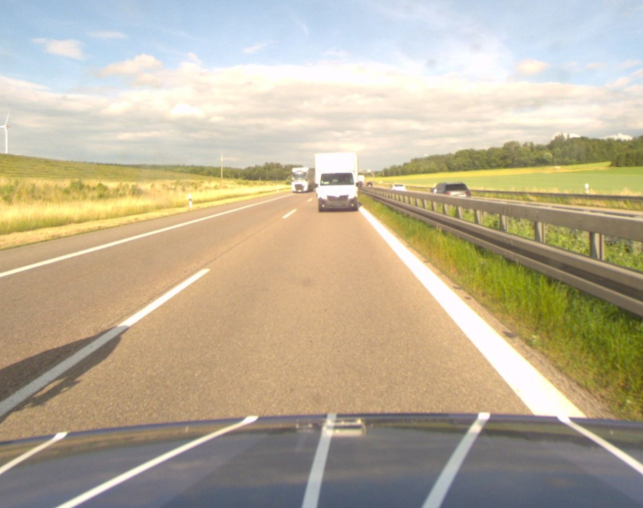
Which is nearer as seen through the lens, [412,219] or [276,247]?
[276,247]

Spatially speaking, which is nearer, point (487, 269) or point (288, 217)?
point (487, 269)

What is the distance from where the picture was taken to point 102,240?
15055 mm

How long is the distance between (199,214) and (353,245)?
16625 mm

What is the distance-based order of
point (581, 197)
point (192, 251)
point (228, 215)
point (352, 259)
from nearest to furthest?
point (352, 259) < point (192, 251) < point (228, 215) < point (581, 197)

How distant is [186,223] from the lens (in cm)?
2027

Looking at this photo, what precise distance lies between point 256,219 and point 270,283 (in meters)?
13.7

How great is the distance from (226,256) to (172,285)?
9.68 feet

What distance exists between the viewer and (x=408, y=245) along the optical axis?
11.1m

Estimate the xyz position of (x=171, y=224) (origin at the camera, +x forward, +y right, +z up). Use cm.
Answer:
(1986, -655, 133)

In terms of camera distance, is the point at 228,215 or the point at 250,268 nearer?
the point at 250,268

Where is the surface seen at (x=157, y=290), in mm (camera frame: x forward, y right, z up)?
(7436, -2611, -558)

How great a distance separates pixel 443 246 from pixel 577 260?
121 inches

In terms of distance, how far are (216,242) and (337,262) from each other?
5015 mm

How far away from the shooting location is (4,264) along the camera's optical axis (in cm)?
1092

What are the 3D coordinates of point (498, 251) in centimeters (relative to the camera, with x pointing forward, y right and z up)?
(626, 246, 4)

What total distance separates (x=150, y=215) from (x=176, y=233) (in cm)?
1194

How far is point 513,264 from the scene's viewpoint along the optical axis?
19.4 ft

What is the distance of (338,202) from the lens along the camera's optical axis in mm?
22960

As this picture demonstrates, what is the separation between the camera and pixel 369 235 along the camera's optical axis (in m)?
13.6

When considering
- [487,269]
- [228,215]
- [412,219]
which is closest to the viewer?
[487,269]

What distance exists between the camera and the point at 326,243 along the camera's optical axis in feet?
39.7

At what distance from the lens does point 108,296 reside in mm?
7174
